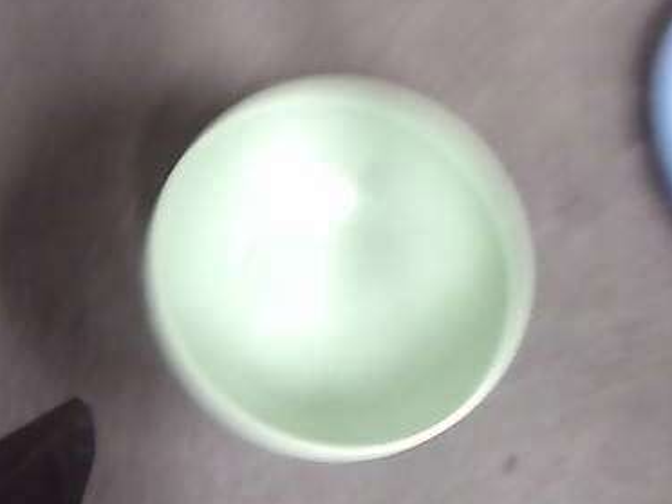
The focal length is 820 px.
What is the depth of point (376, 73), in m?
0.378
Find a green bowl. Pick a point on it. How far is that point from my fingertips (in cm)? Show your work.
Where the fingertips would meet: at (406, 418), depth ≈ 12.3 cm
Green bowl: at (340, 264), depth ≈ 34.3 cm
Forward = object depth − fingertip depth = 34.3 − 12.3 = 22.0 cm
Right of the fingertips ≈ -2.6 cm
Down from the fingertips ≈ -1.1 cm
Distance = √(forward² + right² + down²) = √(22.0² + (-2.6)² + (-1.1)²) = 22.2 cm
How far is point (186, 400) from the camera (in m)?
0.319
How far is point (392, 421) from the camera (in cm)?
29.6
